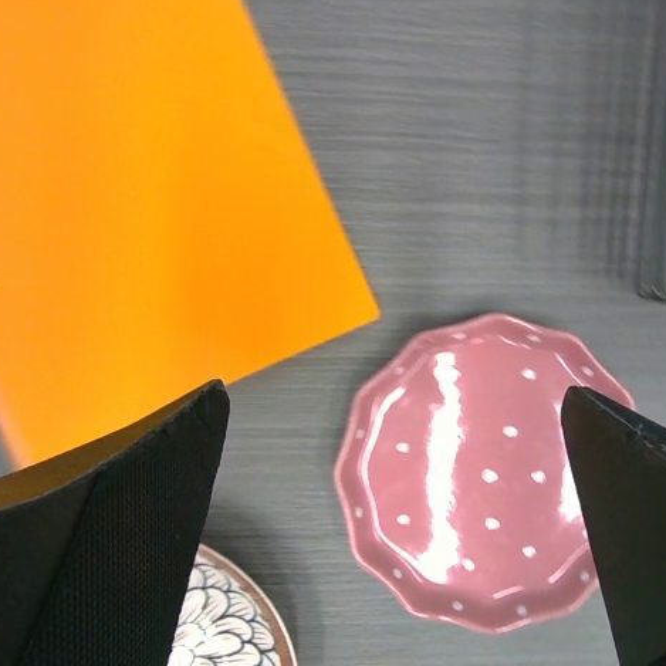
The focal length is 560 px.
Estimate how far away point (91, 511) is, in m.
0.08
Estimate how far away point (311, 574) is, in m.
0.36
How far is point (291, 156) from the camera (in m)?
0.36
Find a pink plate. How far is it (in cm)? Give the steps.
Location: (476, 467)
Endpoints: (446, 619), (509, 316)
Size in pixels = √((509 − 446)² + (619 − 316)²) = 309 px
Physical size ≈ 19.4 cm
Depth = focal length × physical size ÷ size in pixels = 560 × 19.4 ÷ 309 = 35.2 cm
